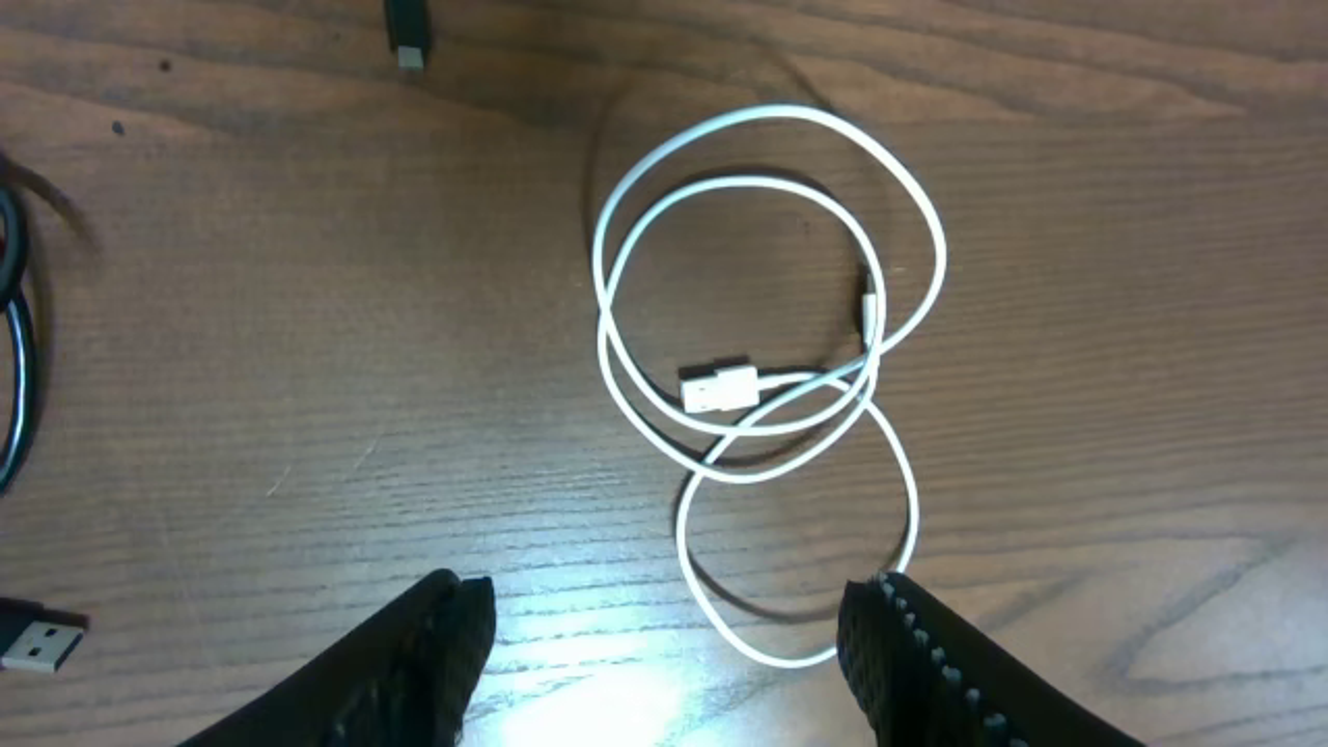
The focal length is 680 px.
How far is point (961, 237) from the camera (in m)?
0.247
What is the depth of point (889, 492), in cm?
24.8
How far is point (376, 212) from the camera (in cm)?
20.4
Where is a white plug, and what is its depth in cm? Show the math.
Location: (727, 391)
Edges: (681, 395), (757, 384)
Size in the image = sqrt((757 - 681)^2 + (395 - 384)^2) = 77 px
Real size: about 2.6 cm
Depth = focal length * real size / size in the image = 680 * 2.6 / 77 = 23.0 cm
